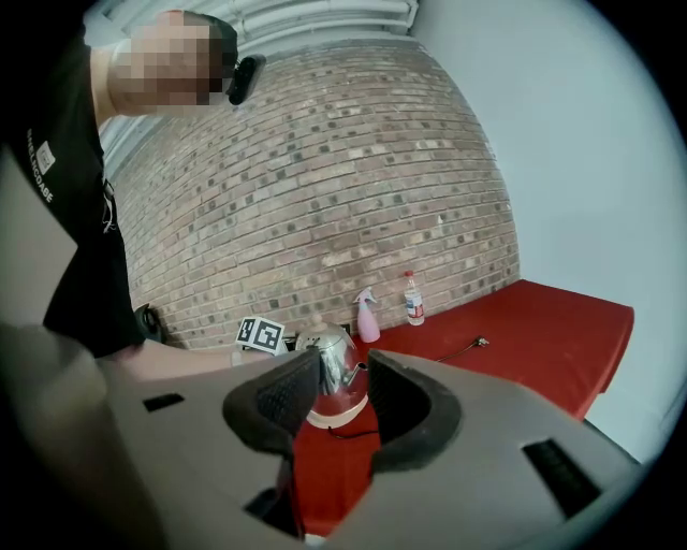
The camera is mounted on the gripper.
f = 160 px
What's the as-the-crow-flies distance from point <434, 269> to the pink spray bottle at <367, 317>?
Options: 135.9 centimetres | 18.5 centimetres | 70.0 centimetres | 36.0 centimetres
36.0 centimetres
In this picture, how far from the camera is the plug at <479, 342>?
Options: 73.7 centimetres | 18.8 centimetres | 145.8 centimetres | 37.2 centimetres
37.2 centimetres
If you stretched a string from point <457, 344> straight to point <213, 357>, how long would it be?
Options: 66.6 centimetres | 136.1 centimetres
66.6 centimetres
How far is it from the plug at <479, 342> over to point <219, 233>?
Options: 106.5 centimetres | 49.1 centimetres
106.5 centimetres
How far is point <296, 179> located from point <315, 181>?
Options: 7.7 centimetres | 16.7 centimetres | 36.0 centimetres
7.7 centimetres
